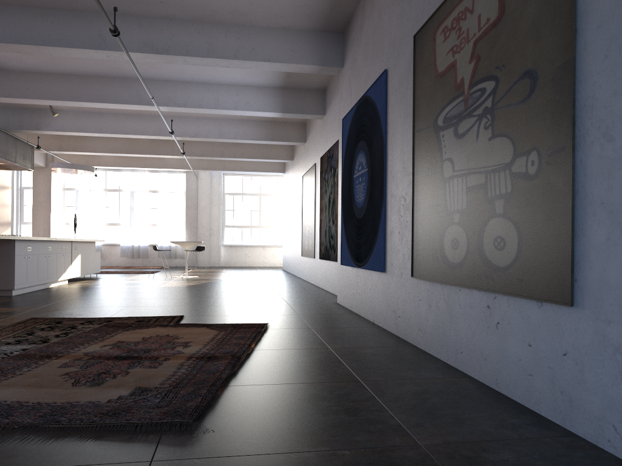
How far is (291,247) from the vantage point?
1662cm

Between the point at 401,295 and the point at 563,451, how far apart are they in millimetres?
2823

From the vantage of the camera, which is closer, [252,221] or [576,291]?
[576,291]

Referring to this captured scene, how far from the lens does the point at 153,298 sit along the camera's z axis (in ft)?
27.9

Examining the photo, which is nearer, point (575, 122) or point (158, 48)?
point (575, 122)

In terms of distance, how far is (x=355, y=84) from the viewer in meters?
7.08

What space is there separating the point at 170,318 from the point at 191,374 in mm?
2814

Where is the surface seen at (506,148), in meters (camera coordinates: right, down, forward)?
(0.99, -0.55, 3.08)

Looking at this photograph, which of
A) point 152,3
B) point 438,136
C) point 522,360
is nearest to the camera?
point 522,360

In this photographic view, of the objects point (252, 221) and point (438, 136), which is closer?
point (438, 136)

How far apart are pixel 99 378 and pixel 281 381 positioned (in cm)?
110

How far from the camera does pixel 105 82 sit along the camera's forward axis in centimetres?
999

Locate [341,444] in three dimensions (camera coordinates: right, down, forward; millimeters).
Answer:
(34, 854, 2297)

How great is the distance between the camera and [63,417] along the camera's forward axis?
8.34 feet

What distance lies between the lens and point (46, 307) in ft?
23.5

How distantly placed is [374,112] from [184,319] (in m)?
3.17

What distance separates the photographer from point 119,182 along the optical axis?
68.7 feet

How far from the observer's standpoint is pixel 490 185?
327 cm

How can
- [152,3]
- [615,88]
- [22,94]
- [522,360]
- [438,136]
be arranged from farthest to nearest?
[22,94] → [152,3] → [438,136] → [522,360] → [615,88]

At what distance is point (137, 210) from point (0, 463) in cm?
1998

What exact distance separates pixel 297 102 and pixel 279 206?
1178 centimetres

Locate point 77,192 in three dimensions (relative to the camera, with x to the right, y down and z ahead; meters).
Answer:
(-9.78, -2.01, 20.51)

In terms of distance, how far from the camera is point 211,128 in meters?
13.2
